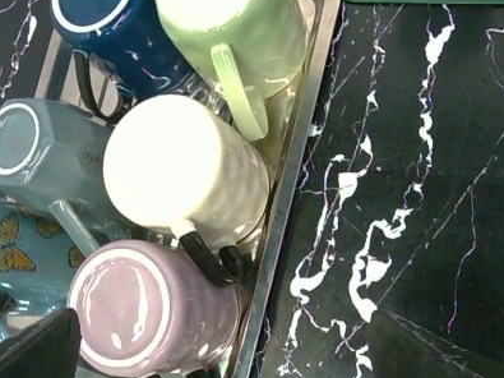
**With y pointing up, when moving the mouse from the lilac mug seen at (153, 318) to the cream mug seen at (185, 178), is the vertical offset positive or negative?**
Positive

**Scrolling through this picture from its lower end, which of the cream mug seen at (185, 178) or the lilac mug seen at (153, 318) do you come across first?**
The lilac mug

